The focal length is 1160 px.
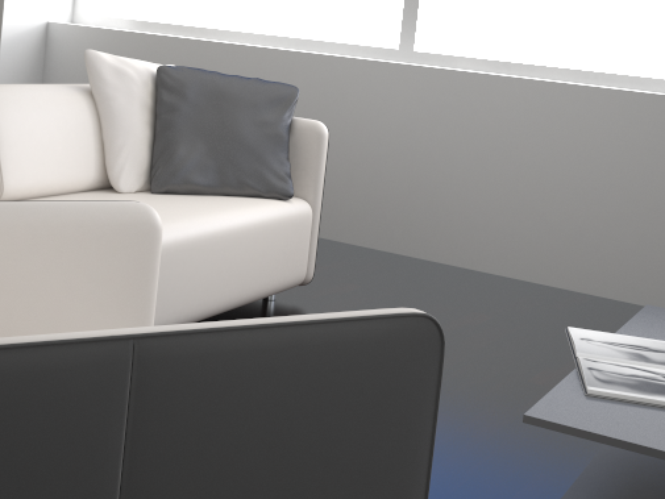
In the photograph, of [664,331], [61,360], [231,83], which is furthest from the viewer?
[231,83]

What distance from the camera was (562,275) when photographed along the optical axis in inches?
200

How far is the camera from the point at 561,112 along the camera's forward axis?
16.3 ft

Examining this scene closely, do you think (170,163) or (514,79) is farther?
(514,79)

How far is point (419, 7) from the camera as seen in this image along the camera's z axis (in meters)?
5.44

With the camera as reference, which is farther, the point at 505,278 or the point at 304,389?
the point at 505,278

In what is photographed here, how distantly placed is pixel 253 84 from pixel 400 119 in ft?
4.21

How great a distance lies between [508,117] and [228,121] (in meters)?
1.52

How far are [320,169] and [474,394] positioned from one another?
1114 millimetres

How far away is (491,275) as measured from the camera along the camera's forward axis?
5176mm

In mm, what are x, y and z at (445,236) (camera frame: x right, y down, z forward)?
(504, -65, 5292)

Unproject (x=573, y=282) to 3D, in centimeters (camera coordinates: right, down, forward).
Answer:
(101, 13, 506)

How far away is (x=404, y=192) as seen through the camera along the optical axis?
5355 mm

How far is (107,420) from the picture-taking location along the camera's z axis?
4.07ft

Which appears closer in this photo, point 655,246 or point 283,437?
point 283,437

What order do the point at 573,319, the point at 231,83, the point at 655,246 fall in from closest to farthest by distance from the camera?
the point at 231,83, the point at 573,319, the point at 655,246

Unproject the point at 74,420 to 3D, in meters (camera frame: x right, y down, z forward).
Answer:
(-0.27, 0.17, 1.21)

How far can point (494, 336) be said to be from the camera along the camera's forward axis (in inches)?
163

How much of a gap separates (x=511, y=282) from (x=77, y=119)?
213cm

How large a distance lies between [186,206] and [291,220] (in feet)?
1.49

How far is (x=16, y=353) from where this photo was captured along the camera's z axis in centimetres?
116

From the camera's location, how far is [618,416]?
2.35m

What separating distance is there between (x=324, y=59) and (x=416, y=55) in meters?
0.44
